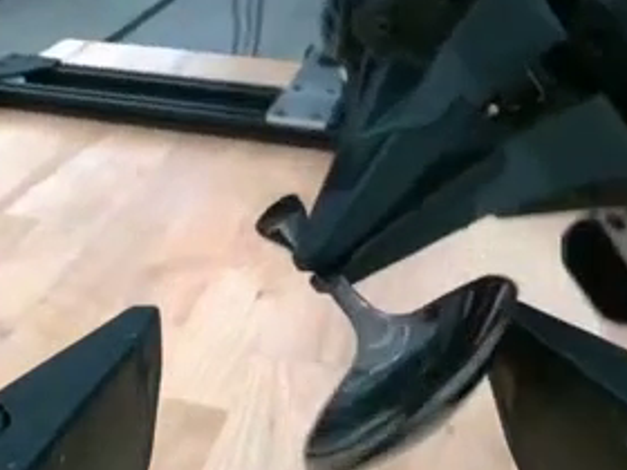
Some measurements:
please estimate depth for the point at (413, 267)
Answer in cm.
48.2 centimeters

Quick one: depth of the point at (36, 437) (cm)?
6.5 centimeters

Is the camera more than 80 centimeters away from the point at (186, 229)?
No

Which would the camera see as farther away: the point at (198, 195) or the point at (397, 14)?
The point at (198, 195)

Please compute the straight-line distance between the point at (186, 229) and the point at (198, 195). Answer in cm.
4.5 centimeters

